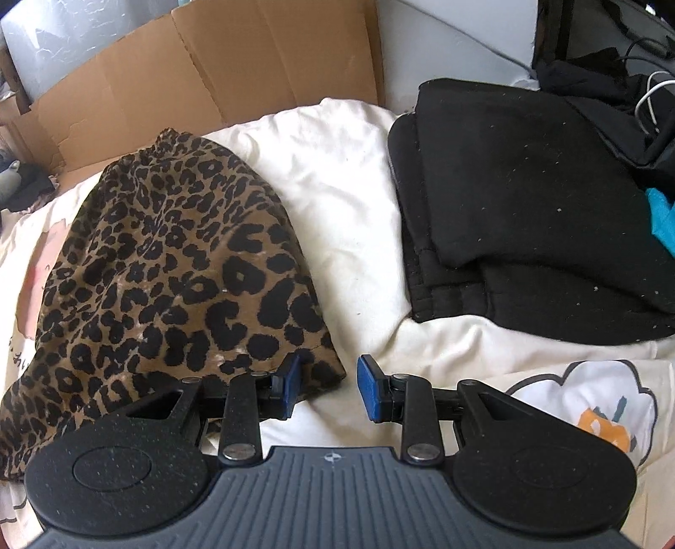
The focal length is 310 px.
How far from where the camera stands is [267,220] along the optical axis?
21.4 centimetres

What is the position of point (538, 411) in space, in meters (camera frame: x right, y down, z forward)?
(0.056, 0.035, 0.065)

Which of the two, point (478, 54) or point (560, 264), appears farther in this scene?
point (478, 54)

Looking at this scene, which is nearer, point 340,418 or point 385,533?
point 385,533

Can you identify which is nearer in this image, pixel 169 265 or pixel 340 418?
pixel 340 418

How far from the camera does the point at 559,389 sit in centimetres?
14.0

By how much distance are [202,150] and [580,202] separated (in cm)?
37.9

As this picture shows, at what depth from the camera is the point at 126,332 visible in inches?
8.13

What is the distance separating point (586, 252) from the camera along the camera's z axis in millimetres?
159

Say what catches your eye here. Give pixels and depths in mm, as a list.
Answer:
- folded black garment (527, 220): 179 mm

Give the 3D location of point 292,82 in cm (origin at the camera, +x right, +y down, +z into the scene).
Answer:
(-6.1, -28.7, 37.5)

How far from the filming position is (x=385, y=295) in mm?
207

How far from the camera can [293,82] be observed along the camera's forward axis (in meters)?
0.37

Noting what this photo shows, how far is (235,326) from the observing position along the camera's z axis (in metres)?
0.17

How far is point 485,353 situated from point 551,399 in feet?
0.17

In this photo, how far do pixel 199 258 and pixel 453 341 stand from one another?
0.667 feet

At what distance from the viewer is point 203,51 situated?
34.1 centimetres

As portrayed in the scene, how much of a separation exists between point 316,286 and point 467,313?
0.11 m
